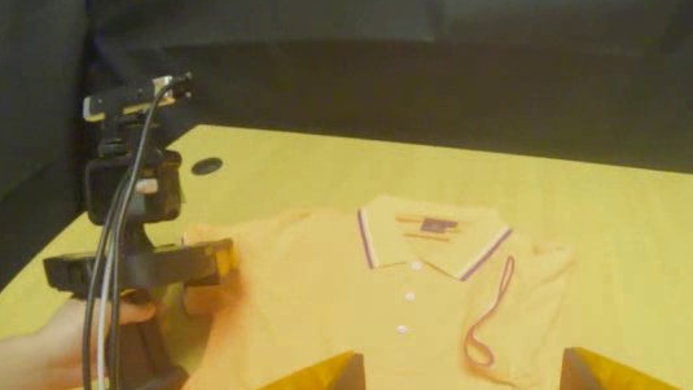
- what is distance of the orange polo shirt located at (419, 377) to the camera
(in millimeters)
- It's about 307 mm away.
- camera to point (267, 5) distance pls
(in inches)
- About 25.2 in.
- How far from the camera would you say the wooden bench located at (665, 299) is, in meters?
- Estimated at 0.315 m.
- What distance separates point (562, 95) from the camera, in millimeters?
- I'd say 540 mm.
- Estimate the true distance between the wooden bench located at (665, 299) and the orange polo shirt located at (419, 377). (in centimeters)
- I'd say 26.5 cm.
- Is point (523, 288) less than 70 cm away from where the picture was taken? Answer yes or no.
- yes
